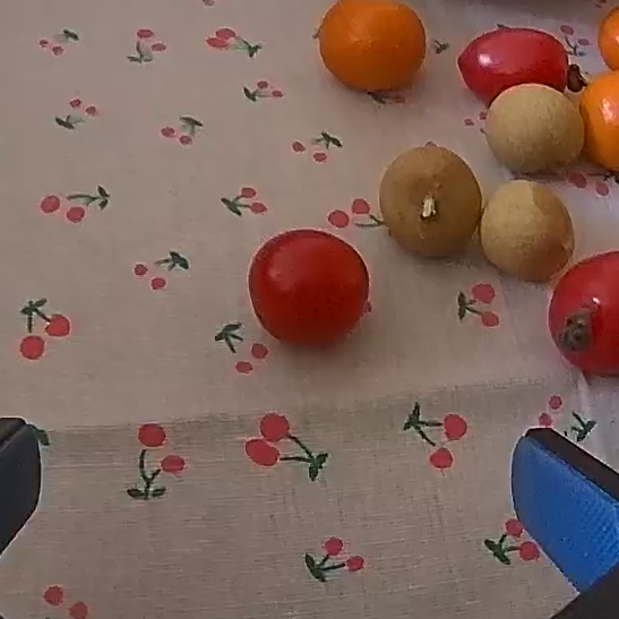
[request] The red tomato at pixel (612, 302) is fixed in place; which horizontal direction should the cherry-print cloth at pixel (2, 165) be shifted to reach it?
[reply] right
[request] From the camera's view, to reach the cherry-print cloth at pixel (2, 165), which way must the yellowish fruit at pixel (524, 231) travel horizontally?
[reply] left
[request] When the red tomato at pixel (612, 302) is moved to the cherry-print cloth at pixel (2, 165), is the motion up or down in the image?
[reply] up
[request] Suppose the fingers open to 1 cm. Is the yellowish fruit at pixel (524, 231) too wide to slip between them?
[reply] yes
